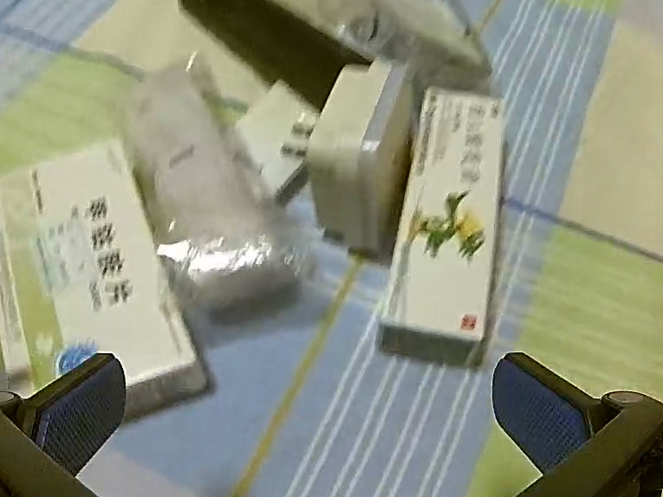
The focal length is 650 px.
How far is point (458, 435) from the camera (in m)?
0.23
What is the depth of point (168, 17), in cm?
37.2
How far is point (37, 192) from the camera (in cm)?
26.5
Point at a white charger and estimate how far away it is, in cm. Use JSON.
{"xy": [360, 139], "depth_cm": 23.4}
